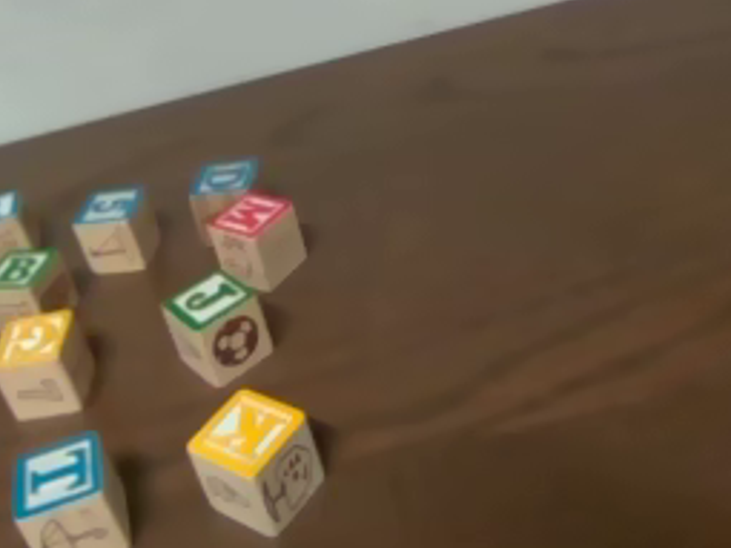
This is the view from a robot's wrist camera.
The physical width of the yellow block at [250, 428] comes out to 2.8 cm.
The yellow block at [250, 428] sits 30.1 cm from the camera.
